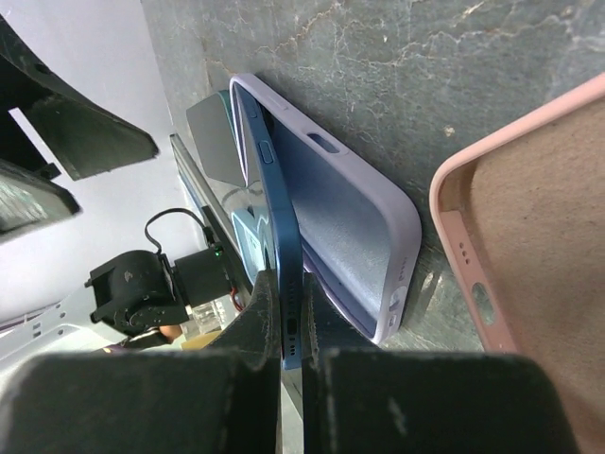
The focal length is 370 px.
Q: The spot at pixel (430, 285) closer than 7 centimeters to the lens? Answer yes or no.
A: no
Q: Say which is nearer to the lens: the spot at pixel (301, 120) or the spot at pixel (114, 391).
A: the spot at pixel (114, 391)
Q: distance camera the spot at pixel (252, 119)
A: 16.0 centimeters
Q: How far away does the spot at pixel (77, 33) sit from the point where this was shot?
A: 51.2 centimeters
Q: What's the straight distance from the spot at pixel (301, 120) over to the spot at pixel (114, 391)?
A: 13.6 centimeters
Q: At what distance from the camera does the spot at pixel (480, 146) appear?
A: 7.7 centimeters
